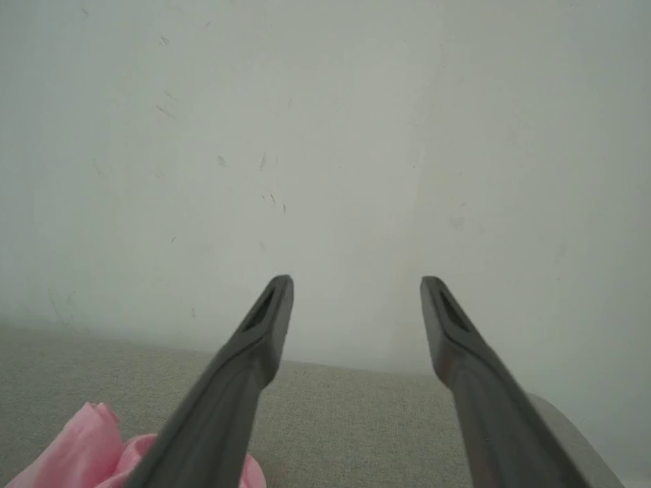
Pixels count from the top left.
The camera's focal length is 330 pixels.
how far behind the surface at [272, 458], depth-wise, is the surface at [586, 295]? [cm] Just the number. 18.9
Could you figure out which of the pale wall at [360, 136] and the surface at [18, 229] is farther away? surface at [18, 229]
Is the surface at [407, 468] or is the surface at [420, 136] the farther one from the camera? surface at [420, 136]
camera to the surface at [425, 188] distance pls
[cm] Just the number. 48.1
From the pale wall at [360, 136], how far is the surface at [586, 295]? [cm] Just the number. 43.7
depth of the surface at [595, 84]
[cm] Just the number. 41.3
